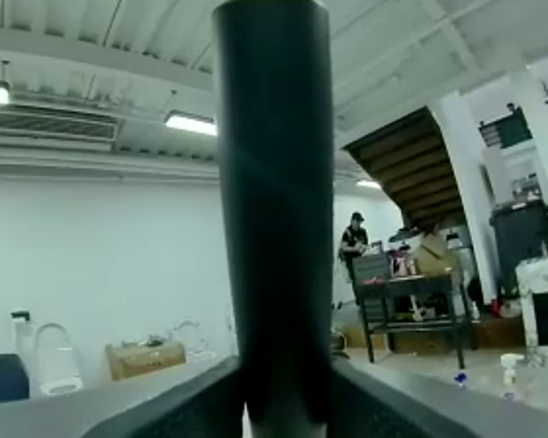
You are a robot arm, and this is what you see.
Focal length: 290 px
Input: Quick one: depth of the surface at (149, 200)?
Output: Maybe 337.0 centimetres.
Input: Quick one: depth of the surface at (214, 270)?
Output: Maybe 367.3 centimetres.
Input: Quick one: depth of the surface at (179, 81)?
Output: Maybe 212.1 centimetres.
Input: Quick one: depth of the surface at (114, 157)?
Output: Maybe 276.8 centimetres.
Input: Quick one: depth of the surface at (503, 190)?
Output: Maybe 320.1 centimetres.
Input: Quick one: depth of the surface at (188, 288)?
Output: Maybe 338.4 centimetres.
